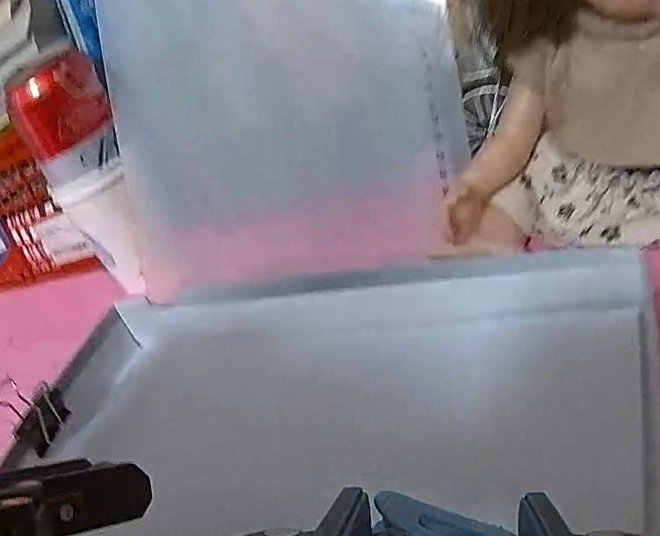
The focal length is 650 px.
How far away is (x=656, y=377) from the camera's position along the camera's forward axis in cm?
20.3

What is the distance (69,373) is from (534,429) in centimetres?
25.2

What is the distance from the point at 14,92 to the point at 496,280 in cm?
32.2

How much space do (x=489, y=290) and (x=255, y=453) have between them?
130 millimetres

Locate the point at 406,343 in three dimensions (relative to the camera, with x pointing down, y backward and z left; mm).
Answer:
(35, -305, -36)

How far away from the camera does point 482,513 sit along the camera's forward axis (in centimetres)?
21.7

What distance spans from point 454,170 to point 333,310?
0.10 meters

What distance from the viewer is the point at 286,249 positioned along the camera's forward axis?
408 mm

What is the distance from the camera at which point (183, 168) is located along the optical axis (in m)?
0.42

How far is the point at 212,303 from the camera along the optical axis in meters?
0.36

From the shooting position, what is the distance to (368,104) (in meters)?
0.37

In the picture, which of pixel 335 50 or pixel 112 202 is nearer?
pixel 335 50

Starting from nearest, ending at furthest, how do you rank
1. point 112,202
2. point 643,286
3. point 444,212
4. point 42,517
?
point 42,517 → point 643,286 → point 444,212 → point 112,202

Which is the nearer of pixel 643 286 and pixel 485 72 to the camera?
pixel 643 286

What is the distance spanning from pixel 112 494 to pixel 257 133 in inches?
10.38

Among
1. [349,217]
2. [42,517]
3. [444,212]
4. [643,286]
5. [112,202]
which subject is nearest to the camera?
[42,517]

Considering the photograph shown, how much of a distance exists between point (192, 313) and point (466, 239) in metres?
0.16

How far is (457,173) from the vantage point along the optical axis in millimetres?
358

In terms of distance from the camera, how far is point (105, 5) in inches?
16.04

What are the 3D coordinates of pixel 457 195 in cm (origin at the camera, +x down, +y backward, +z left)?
(-4.0, -34.7, -6.8)

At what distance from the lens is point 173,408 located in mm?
330

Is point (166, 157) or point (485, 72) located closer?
point (485, 72)

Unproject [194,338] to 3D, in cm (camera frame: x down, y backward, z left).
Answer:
(3.9, -37.2, 7.8)
